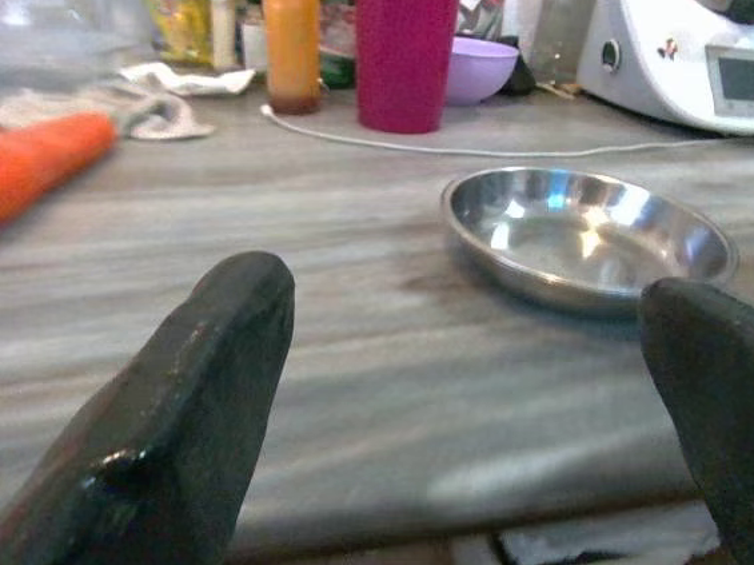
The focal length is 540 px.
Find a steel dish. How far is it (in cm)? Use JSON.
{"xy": [587, 235], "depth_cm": 33.1}
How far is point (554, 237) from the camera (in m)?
0.33
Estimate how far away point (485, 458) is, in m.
0.19
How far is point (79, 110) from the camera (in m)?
0.42
